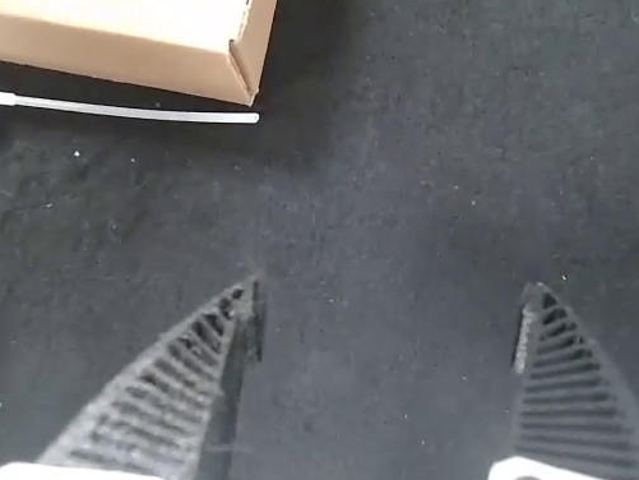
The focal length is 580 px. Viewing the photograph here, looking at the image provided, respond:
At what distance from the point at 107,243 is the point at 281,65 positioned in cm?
9.1

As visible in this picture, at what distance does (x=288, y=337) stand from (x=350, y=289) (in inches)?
1.08

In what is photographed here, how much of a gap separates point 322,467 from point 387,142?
0.116m

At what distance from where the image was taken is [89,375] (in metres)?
0.208

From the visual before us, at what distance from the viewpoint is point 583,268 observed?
0.200 metres

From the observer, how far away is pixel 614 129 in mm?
202

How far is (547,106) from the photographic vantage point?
204 mm

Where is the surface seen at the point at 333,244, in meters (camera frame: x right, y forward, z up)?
(0.005, 0.206, -0.002)

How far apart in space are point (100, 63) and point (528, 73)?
0.150 metres

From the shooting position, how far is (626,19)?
0.671 feet

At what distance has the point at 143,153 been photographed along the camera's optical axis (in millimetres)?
212

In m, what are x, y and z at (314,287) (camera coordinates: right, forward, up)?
(-0.002, 0.205, -0.017)

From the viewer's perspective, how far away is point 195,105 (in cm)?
21.3

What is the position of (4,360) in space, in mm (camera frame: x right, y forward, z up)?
(-113, 211, -43)

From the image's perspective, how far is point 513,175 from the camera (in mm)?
203

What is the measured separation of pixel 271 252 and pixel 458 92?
0.290ft

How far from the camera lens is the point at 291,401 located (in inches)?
7.99

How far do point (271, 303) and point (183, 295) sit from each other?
0.105ft
